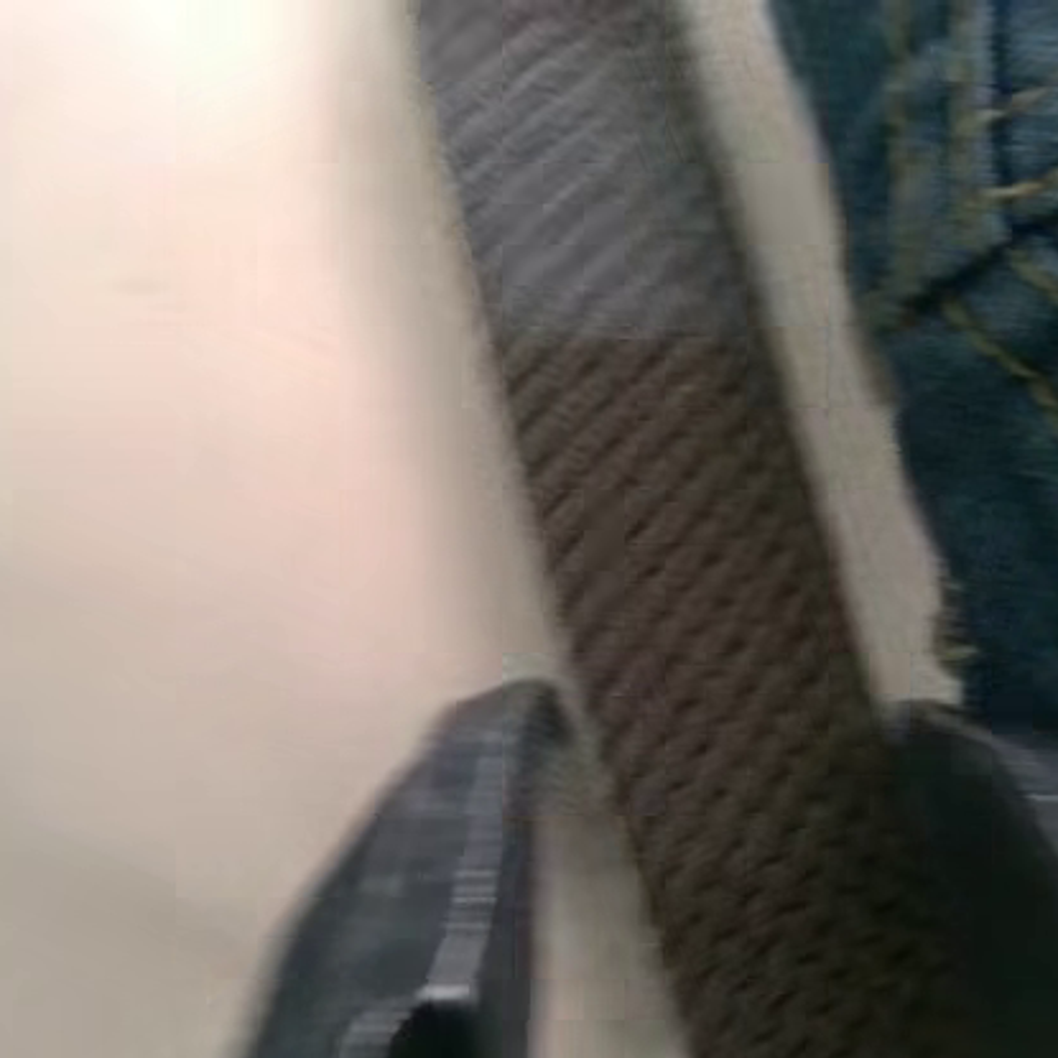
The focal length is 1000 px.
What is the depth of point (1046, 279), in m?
0.082
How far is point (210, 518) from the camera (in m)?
0.104
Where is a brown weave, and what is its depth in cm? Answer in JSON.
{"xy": [707, 840], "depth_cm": 9.1}
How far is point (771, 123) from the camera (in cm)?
12.0
